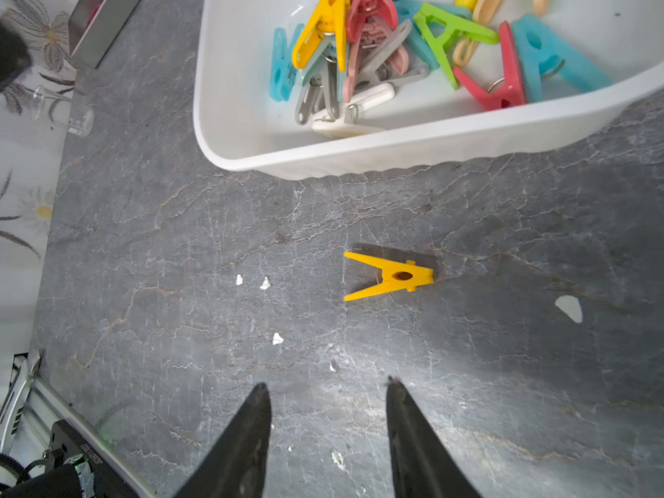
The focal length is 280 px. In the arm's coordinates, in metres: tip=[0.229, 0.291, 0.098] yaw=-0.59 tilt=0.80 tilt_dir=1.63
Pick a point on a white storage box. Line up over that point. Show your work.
White storage box: pixel (647, 40)
Spot straight below the gripper: (400, 352)
Gap right in the image: about 0.117 m
Gap up in the image: about 0.141 m
Image right, in the arm's axes = (cos(yaw), sin(yaw)) = (cos(-0.59), sin(-0.59)) = (0.831, -0.556)
Image up, in the arm's axes = (-sin(yaw), cos(yaw)) = (0.556, 0.831)
Move = gap right * image right + gap up * image up = 0.117 * (0.831, -0.556) + 0.141 * (0.556, 0.831) = (0.176, 0.052) m
New position = tip + move = (0.229, 0.291) + (0.176, 0.052) = (0.405, 0.343) m
Distance to move = sqrt(0.176^2 + 0.052^2) = 0.184 m
Lined up before moving (within 0.02 m)? 0.184 >= 0.02, so no
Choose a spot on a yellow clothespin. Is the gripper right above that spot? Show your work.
Yellow clothespin: pixel (326, 23)
Spot straight below the gripper: (400, 352)
Gap right in the image: about -0.024 m
Gap up in the image: about 0.180 m
Image right, in the arm's axes = (cos(yaw), sin(yaw)) = (cos(-0.59), sin(-0.59)) = (0.831, -0.556)
Image up, in the arm's axes = (-sin(yaw), cos(yaw)) = (0.556, 0.831)
Move = gap right * image right + gap up * image up = -0.024 * (0.831, -0.556) + 0.180 * (0.556, 0.831) = (0.080, 0.163) m
New position = tip + move = (0.229, 0.291) + (0.080, 0.163) = (0.309, 0.454) m
Distance to move = sqrt(0.080^2 + 0.163^2) = 0.182 m
Lined up (within 0.02 m)? 0.182 >= 0.02, so no
